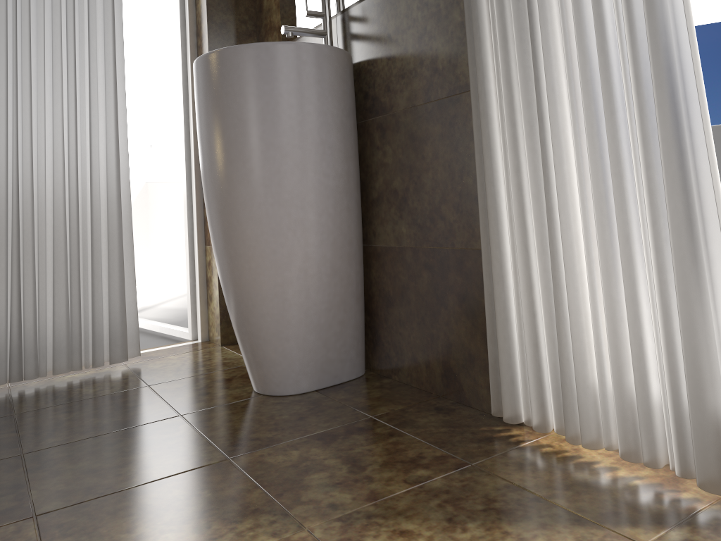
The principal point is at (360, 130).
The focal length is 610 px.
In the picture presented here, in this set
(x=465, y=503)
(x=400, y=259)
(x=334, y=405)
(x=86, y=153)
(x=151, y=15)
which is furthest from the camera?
(x=151, y=15)

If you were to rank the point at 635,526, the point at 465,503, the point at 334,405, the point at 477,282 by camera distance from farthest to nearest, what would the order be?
the point at 334,405 > the point at 477,282 > the point at 465,503 > the point at 635,526

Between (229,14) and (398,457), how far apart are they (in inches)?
69.3

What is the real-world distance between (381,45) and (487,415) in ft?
3.14

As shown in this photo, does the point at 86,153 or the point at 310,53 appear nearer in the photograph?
the point at 310,53

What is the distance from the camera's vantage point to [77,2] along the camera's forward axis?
2097 millimetres

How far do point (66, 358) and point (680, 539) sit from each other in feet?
5.66

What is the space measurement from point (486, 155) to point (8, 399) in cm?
151

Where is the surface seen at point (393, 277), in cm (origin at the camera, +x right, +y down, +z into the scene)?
(9, 40, 164)

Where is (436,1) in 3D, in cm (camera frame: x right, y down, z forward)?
(19, -32, 149)

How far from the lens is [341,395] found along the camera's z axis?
1.54 meters

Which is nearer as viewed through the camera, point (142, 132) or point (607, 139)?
point (607, 139)

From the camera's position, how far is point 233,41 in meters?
2.40

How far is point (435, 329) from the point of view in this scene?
149 cm

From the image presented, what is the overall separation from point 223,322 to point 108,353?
398mm

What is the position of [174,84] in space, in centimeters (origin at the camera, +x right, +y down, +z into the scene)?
(-78, -19, 256)

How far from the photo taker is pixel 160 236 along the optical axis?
103 inches

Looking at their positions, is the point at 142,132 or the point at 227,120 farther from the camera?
the point at 142,132

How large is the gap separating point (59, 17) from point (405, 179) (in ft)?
4.28

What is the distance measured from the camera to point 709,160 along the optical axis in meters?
0.90

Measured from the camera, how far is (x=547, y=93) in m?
1.14

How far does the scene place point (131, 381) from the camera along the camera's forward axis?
1813 mm

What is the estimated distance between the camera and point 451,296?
4.72 ft
